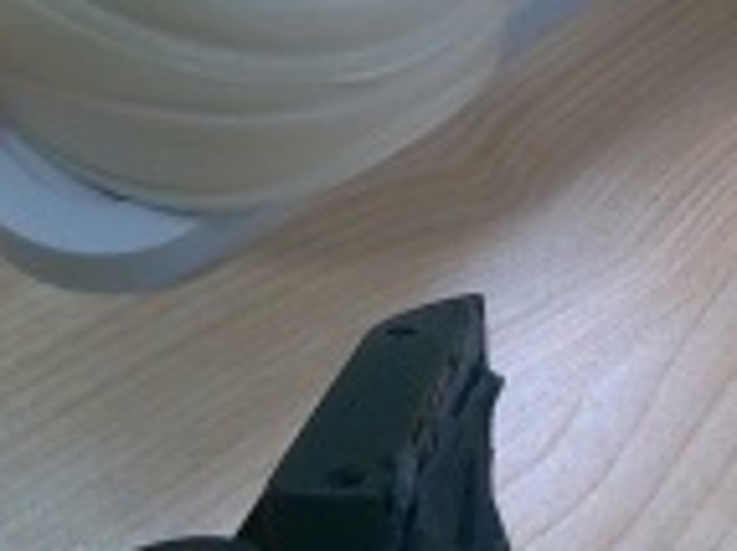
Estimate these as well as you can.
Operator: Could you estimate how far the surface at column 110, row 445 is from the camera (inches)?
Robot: 7.2 inches
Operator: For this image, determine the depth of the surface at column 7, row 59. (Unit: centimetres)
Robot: 17.5 centimetres
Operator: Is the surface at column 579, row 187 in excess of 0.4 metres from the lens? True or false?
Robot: false
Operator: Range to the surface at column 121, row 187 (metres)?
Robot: 0.187 metres
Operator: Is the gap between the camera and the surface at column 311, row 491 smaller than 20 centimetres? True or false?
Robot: true
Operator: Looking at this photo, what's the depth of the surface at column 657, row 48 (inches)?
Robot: 9.2 inches
